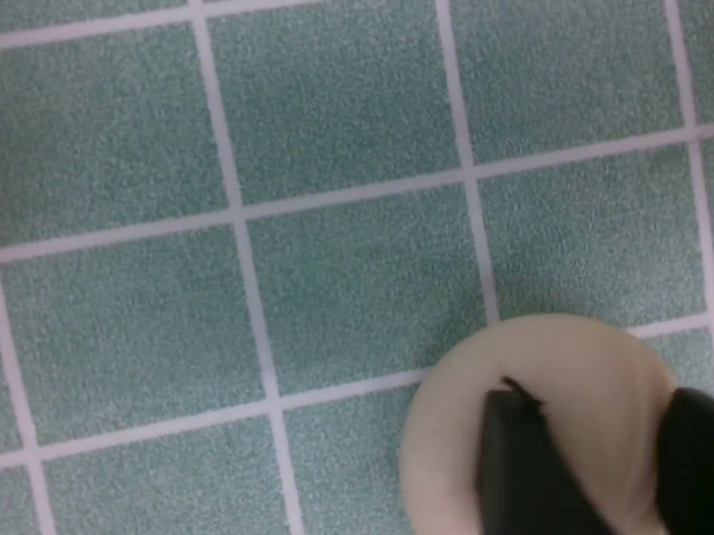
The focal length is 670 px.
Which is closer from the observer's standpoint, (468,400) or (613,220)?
(468,400)

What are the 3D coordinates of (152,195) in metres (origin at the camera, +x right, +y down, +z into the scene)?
(-0.040, -0.014, 0.130)

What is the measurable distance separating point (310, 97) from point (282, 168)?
1.5 centimetres

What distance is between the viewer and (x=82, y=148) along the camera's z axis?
0.418 ft

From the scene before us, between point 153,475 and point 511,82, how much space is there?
107 millimetres

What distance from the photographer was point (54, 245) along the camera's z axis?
12.7 cm

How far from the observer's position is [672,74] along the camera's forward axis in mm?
145

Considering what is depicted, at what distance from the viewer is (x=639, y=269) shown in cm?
14.5

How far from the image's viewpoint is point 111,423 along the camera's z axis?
13.0 cm

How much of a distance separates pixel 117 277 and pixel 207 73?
0.044m

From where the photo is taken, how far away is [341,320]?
0.136m

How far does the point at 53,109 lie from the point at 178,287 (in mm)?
41

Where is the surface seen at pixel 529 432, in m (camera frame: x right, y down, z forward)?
(0.025, 0.024, 0.100)

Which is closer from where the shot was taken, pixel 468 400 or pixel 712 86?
pixel 468 400

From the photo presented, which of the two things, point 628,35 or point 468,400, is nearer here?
point 468,400

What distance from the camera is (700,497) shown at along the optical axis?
100 millimetres

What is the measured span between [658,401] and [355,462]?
0.058 meters

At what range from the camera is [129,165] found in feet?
0.423

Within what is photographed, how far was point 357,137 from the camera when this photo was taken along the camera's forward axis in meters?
0.135

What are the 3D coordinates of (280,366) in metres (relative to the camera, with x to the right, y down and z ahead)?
(-0.016, 0.020, 0.135)
